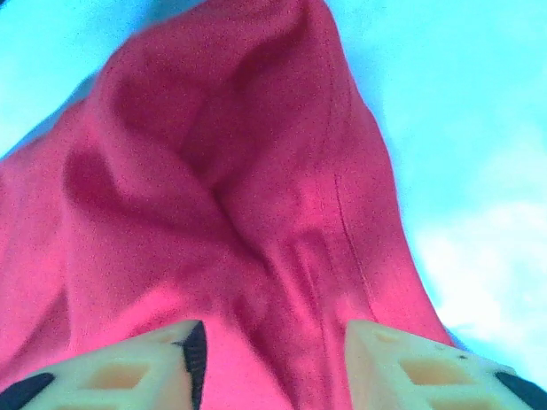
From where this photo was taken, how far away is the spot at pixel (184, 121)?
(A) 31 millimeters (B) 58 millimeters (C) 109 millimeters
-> (C) 109 millimeters
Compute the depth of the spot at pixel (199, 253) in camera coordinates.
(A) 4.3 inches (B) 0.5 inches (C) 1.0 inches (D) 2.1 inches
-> (A) 4.3 inches
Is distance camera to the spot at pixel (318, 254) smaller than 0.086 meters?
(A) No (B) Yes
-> (A) No
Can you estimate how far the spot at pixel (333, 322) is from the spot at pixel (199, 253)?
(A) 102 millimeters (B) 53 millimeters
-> (B) 53 millimeters
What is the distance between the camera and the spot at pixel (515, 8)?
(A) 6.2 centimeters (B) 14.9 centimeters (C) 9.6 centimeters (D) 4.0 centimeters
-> (C) 9.6 centimeters
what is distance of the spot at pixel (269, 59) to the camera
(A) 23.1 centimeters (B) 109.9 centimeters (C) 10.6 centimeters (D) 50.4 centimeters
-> (C) 10.6 centimeters
